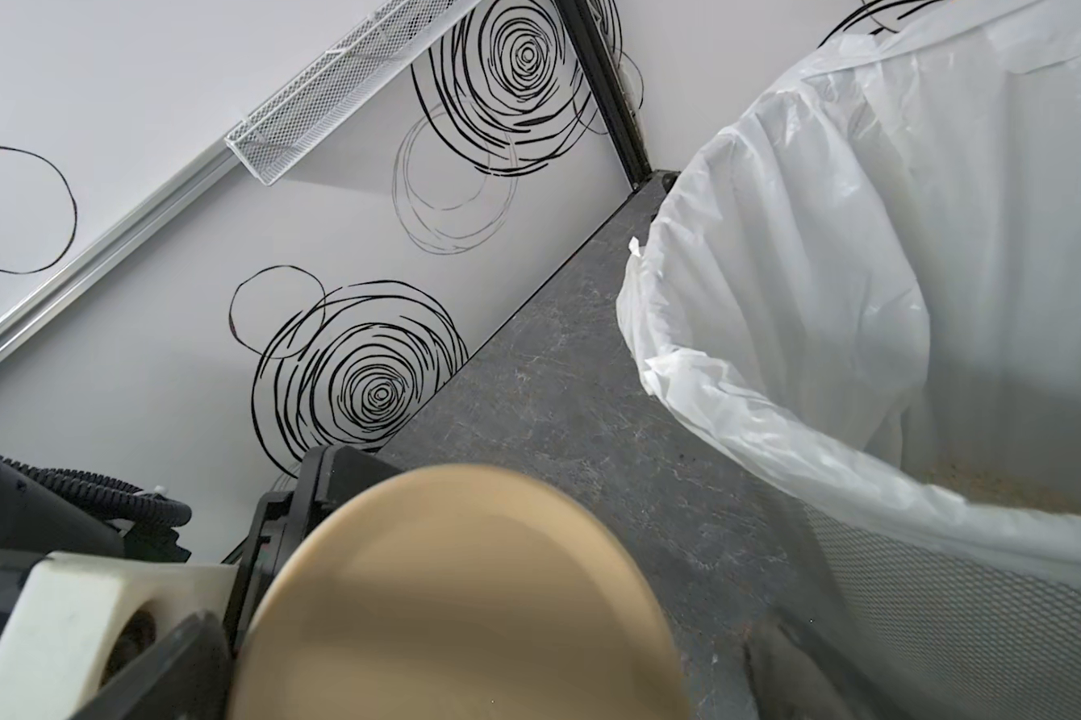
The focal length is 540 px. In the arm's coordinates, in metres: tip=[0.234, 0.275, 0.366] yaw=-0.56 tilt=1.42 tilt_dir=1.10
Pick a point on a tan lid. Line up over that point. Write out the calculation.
Tan lid: pixel (461, 663)
Where the gripper would land: (494, 636)
Error right in the image ≈ -0.006 m
Error up in the image ≈ -0.004 m
Image right, in the arm's axes = (cos(yaw), sin(yaw)) = (cos(-0.56), sin(-0.56)) = (0.847, -0.531)
Image up, in the arm's axes = (-sin(yaw), cos(yaw)) = (0.531, 0.847)
Move = error right × image right + error up × image up = -0.006 × (0.847, -0.531) + (-0.004) × (0.531, 0.847) = (-0.007, 0.000) m
New position = tip + move = (0.234, 0.275) + (-0.007, 0.000) = (0.227, 0.275) m
Distance to move = √((-0.007)² + 0.000²) = 0.007 m
Lined up already (within 0.02 m)? 0.007 < 0.02, so yes
